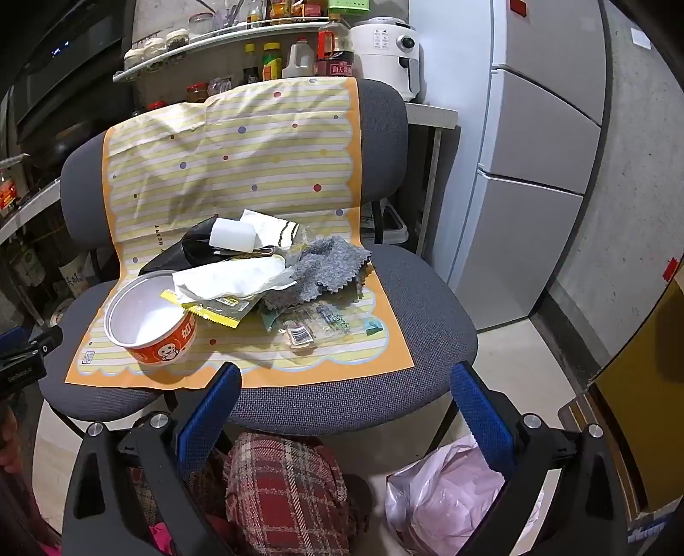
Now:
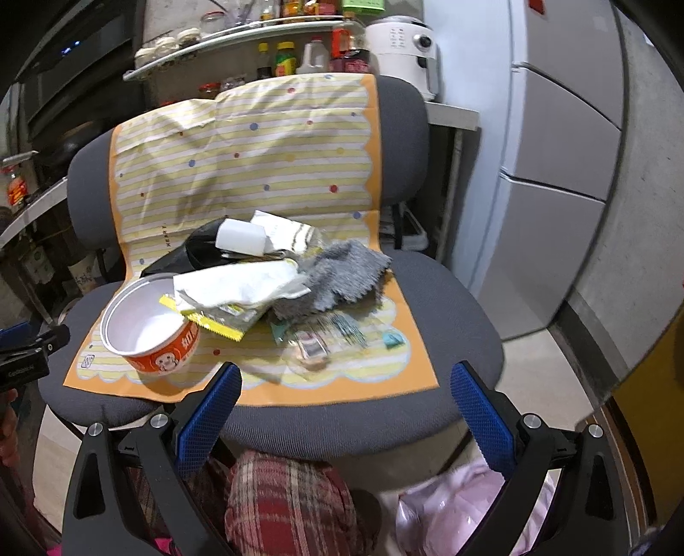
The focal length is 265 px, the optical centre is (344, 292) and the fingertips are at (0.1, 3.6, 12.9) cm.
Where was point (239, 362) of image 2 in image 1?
[234, 349]
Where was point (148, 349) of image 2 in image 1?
[151, 340]
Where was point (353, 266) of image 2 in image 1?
[336, 260]
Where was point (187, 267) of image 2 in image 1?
[184, 264]
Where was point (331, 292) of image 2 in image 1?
[316, 284]
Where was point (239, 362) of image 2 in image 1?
[234, 350]
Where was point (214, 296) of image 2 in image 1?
[211, 289]
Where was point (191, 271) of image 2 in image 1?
[188, 268]
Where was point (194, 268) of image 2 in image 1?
[191, 265]
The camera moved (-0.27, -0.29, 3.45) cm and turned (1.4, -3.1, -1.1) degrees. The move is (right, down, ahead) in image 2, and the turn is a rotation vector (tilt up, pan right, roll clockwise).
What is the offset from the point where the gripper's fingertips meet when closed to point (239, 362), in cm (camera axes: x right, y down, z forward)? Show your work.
In image 1: (234, 349)
Lens distortion: too large to triangulate
Depth by eye ≈ 29.7 cm
Right of the camera ≈ -12.8 cm
Down from the camera ≈ 8.5 cm
From the fingertips = (right, down, depth) - fingertips = (-12.8, 8.5, 29.7) - (0.1, 3.6, 12.9) = (-12.9, 4.9, 16.8) cm
Between the fingers? no
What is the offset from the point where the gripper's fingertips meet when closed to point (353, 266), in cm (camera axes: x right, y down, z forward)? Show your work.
In image 1: (336, 260)
Lens distortion: small
Without the rotation = (336, 260) rotated by (-1.4, 3.1, 1.1) degrees = (351, 267)
Parallax in x = 351 - 353 = -2 px, too small to triangulate
Depth by eye ≈ 35.9 cm
Right of the camera = (x - centre x) * depth / focal length = (353 - 344) * 35.9 / 265 = 1.2 cm
Down from the camera = (y - centre y) * depth / focal length = (266 - 292) * 35.9 / 265 = -3.5 cm
From the fingertips = (right, down, depth) - fingertips = (1.2, -3.5, 35.9) - (0.1, 3.6, 12.9) = (1.1, -7.1, 23.0) cm
Between the fingers? no
